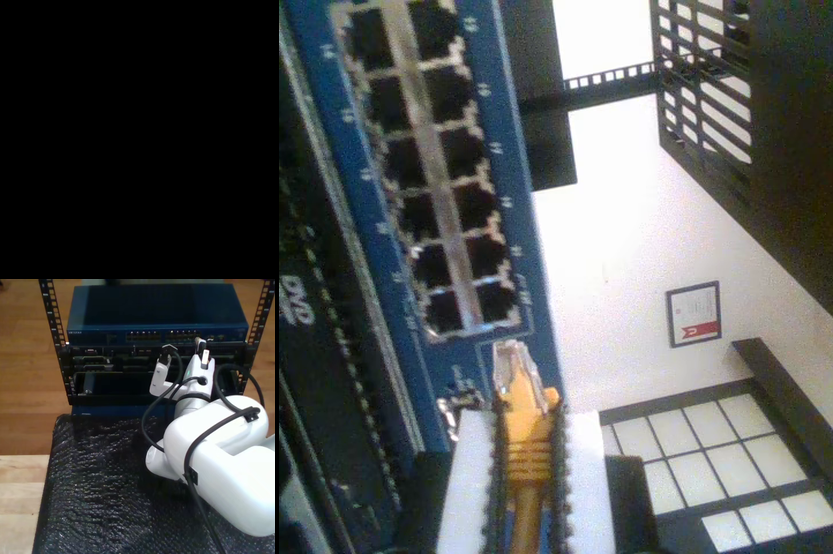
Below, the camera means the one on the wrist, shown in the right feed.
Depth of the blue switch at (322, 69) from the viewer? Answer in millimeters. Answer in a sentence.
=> The z-distance from the camera to the blue switch at (322, 69) is 148 millimeters.
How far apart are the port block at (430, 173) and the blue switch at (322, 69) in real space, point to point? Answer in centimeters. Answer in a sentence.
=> Measured point to point, the port block at (430, 173) and the blue switch at (322, 69) are 3.2 centimeters apart.
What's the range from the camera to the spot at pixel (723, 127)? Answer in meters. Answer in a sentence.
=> Relative to the camera, the spot at pixel (723, 127) sits at a depth of 0.456 meters.
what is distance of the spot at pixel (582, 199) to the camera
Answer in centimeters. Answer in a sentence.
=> The distance between the lens and the spot at pixel (582, 199) is 374.4 centimeters.
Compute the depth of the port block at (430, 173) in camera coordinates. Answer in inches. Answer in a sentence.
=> The range from the camera to the port block at (430, 173) is 6.4 inches.
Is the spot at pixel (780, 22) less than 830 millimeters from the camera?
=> yes
